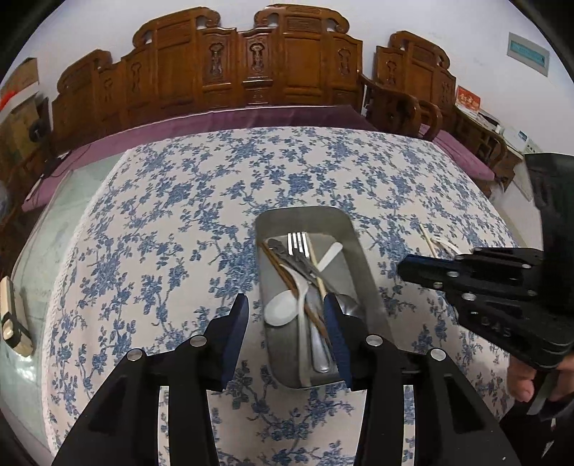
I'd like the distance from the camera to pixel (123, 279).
~25.7 cm
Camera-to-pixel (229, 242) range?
~30.8 cm
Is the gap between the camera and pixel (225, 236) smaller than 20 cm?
no
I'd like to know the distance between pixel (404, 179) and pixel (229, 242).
~40.3 cm
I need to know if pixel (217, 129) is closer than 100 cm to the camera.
yes
